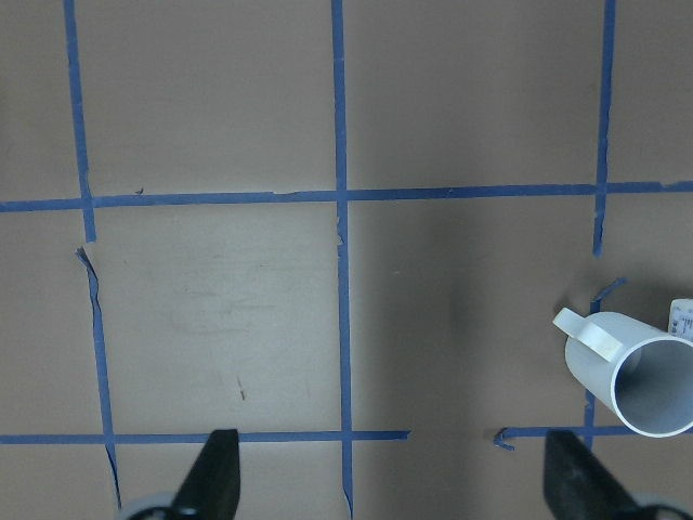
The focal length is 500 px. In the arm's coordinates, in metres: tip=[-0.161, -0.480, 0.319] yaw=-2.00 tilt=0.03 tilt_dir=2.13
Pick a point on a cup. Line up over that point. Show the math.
Cup: pixel (636, 367)
Going straight down, the gripper lands at: (368, 277)
Gap right in the picture ≈ 0.256 m
Gap up in the picture ≈ -0.088 m
Picture right, in the arm's axes = (cos(yaw), sin(yaw)) = (cos(-2.00), sin(-2.00)) = (-0.416, -0.909)
Picture up, in the arm's axes = (-sin(yaw), cos(yaw)) = (0.909, -0.416)
Move = gap right × picture right + gap up × picture up = 0.256 × (-0.416, -0.909) + (-0.088) × (0.909, -0.416) = (-0.186, -0.196) m
New position = tip + move = (-0.161, -0.480) + (-0.186, -0.196) = (-0.347, -0.676) m
Length of the move = √((-0.186)² + (-0.196)²) = 0.270 m
Lined up already (within 0.02 m)? 0.270 ≥ 0.02, so no
